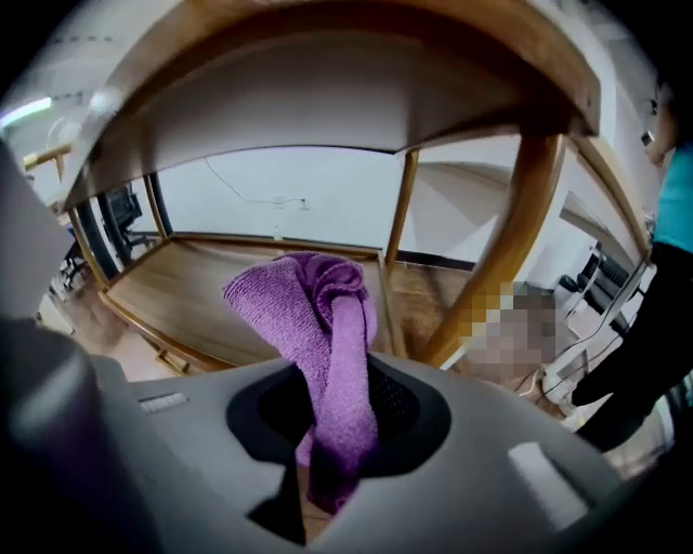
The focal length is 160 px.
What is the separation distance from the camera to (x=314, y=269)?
0.096m

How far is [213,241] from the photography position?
0.358 metres

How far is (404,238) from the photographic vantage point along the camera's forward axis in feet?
3.321

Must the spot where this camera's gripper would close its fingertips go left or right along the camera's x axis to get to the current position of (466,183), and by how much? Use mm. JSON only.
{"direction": "right", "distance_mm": 690}

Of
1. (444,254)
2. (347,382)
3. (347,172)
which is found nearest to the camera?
(347,382)

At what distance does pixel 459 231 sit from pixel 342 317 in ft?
3.752

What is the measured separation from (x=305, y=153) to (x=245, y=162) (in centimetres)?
44.0

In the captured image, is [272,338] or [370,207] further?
[370,207]

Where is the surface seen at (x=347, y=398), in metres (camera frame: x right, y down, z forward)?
(0.000, 0.056, 0.063)

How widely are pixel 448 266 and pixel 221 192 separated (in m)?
1.803

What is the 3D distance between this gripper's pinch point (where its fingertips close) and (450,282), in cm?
108.6

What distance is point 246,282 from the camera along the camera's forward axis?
0.251ft

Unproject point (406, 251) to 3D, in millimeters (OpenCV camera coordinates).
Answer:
(412, -155, 1084)

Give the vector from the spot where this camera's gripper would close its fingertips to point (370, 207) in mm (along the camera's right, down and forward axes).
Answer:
(151, -457, 833)

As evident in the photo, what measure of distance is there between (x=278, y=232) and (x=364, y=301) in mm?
1210

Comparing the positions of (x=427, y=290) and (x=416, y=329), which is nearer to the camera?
(x=416, y=329)

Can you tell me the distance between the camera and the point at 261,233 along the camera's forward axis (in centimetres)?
116.7

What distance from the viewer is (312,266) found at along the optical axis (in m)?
0.096

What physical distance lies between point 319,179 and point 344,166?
16.7cm

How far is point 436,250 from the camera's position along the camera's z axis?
40.22 inches

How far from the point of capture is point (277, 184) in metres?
0.931

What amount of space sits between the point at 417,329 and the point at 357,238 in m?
0.681

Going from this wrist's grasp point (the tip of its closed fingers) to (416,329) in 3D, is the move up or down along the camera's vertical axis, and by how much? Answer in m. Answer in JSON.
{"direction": "down", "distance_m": 0.199}

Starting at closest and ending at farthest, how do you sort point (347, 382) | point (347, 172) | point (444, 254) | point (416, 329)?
point (347, 382) → point (416, 329) → point (347, 172) → point (444, 254)

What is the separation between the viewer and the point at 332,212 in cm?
100.0

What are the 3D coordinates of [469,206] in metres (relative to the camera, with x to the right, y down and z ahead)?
(0.735, -0.409, 0.805)
